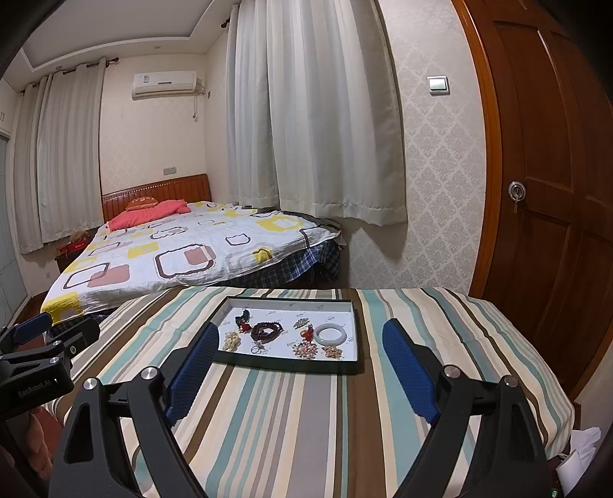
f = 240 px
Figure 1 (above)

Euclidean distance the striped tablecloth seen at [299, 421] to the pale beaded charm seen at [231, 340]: 23 cm
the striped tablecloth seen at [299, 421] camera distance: 29 cm
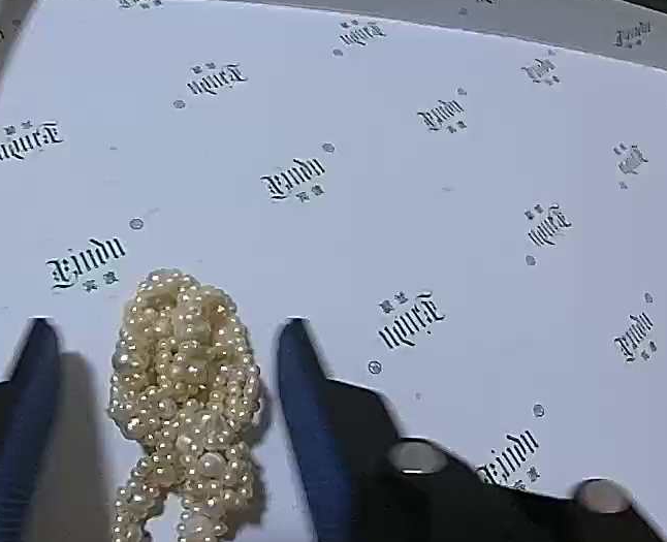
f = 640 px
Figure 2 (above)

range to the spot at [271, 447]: 13 cm
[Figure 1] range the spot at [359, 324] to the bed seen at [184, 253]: 79 cm
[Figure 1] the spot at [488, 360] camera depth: 33 cm
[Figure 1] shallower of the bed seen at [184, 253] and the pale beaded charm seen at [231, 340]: the pale beaded charm
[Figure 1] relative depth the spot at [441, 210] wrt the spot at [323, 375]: 40 cm
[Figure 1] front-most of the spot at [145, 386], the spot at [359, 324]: the spot at [145, 386]
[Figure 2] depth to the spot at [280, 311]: 15 cm
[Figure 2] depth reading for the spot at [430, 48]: 21 cm
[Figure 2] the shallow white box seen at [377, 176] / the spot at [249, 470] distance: 9 cm
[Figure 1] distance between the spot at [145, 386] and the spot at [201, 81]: 344 cm
